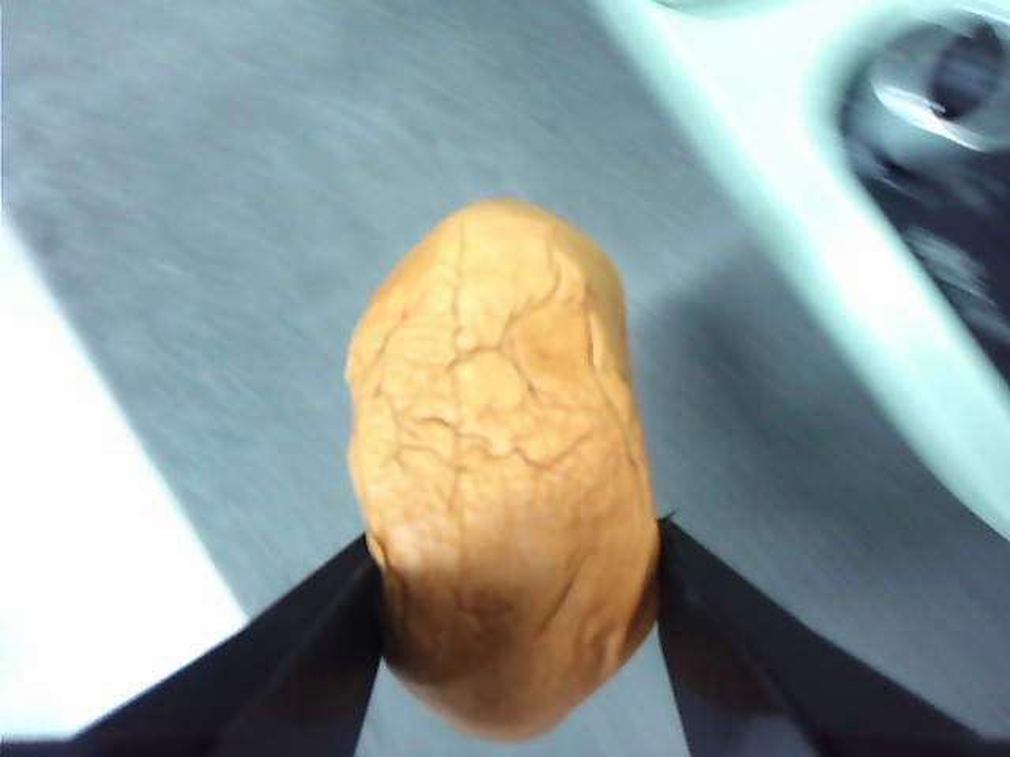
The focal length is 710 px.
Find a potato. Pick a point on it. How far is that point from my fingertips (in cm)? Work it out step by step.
Where the fingertips would meet: pixel (523, 546), depth ≈ 12.3 cm
Potato: pixel (502, 475), depth ≈ 9.9 cm
Ahead = object depth − fingertip depth = 9.9 − 12.3 = -2.4 cm
Right of the fingertips ≈ -0.3 cm
Down from the fingertips ≈ -1.6 cm
Total distance = √(ahead² + right² + down²) = √((-2.4)² + (-0.3)² + (-1.6)²) = 2.9 cm
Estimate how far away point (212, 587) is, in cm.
24.9
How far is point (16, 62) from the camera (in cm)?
27.3
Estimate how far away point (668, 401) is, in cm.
23.7
